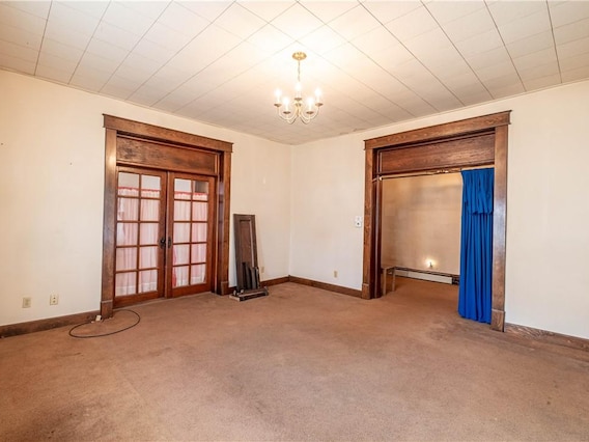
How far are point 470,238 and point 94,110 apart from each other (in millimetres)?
5461

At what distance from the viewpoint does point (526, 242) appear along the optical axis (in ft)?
12.3

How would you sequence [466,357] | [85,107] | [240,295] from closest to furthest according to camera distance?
1. [466,357]
2. [85,107]
3. [240,295]

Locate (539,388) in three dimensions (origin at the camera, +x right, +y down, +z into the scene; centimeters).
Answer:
(201, 138, 256)

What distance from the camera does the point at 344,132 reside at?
541 centimetres

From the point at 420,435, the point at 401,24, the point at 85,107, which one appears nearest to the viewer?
the point at 420,435

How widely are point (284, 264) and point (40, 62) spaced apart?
4.86 meters

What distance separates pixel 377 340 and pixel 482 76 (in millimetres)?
3120

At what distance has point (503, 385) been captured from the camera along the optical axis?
258 centimetres

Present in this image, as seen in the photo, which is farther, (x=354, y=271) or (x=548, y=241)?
(x=354, y=271)

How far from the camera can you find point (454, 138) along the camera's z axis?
14.6 ft

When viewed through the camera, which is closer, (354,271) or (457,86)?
(457,86)

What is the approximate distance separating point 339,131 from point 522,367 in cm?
406

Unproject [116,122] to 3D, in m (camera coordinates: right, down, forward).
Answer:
(-2.41, -1.33, 3.96)

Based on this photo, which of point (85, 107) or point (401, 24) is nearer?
point (401, 24)

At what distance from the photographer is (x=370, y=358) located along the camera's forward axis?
2.99 metres

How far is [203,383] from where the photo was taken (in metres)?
2.44

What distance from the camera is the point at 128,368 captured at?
261cm

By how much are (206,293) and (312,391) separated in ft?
11.0

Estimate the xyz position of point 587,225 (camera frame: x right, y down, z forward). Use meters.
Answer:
(3.16, 0.05, 3.38)

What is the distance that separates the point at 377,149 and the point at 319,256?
2.26m

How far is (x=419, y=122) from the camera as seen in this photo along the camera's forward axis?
185 inches

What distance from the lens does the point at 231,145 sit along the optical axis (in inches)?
210
